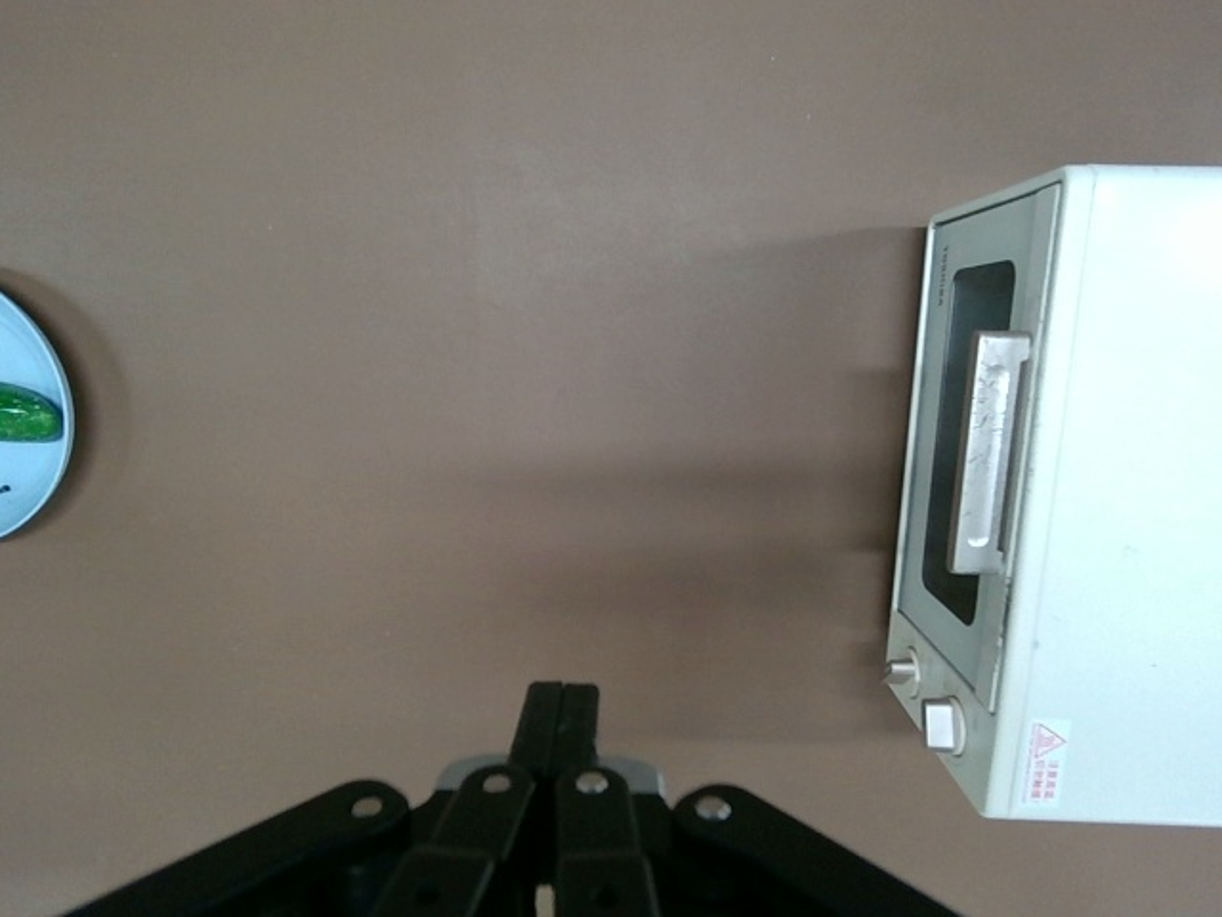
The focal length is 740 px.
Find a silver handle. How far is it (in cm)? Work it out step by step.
Pixel: (999, 354)
Edge pixels: (972, 572), (1003, 334)
Span in pixels = sqrt((1003 - 972)^2 + (572 - 334)^2) = 240 px
Actual span ≈ 12.9 cm
Depth = focal length * actual span / span in pixels = 740 * 12.9 / 240 = 39.8 cm
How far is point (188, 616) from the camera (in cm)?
62.2
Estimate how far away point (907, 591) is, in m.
0.558
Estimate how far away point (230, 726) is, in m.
0.639
